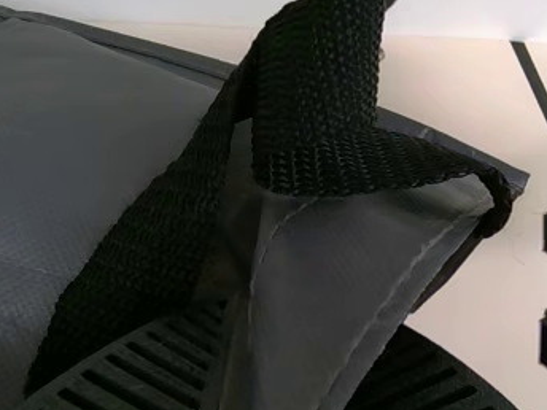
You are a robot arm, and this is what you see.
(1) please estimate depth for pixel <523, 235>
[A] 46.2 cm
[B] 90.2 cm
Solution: [A] 46.2 cm
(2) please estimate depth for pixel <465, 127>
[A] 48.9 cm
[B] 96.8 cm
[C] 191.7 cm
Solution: [A] 48.9 cm
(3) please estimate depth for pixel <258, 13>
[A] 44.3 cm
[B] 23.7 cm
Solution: [A] 44.3 cm
